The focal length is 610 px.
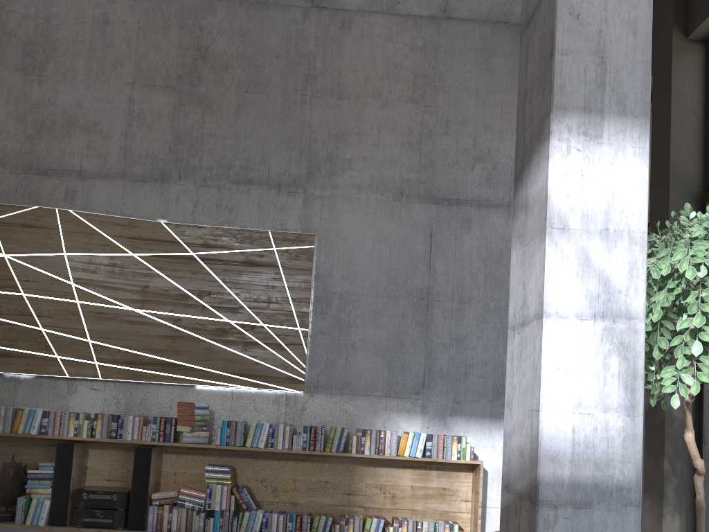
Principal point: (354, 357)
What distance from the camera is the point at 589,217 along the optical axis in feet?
7.92

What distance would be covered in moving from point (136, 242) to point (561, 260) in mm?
4375

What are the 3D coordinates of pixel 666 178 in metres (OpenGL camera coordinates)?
(2.44, 1.40, -4.75)

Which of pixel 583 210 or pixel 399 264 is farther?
pixel 399 264

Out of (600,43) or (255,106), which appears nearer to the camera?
(600,43)

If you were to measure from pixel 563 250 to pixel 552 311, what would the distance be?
0.25 meters

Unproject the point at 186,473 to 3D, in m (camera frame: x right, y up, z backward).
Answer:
(-1.55, -1.07, -5.59)

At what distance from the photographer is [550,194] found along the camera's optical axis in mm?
2416

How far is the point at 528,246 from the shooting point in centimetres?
263

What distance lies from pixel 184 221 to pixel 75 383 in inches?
72.0

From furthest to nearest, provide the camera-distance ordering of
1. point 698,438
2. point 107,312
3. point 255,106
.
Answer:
point 255,106 → point 107,312 → point 698,438

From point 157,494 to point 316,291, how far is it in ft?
7.66

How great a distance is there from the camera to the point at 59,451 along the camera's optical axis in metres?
5.31

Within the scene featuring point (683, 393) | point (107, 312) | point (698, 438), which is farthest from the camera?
point (107, 312)

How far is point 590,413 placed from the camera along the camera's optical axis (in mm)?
2351

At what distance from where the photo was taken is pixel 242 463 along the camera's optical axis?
562 centimetres

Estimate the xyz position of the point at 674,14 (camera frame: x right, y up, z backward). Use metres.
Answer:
(2.53, 2.72, -4.81)

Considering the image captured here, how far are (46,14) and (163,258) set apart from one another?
8.89 feet

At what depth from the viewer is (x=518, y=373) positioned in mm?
2652

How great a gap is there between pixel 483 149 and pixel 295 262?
2.16m

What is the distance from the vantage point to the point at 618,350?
237cm

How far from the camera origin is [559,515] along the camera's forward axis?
2.31 metres

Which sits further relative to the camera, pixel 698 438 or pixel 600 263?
pixel 698 438
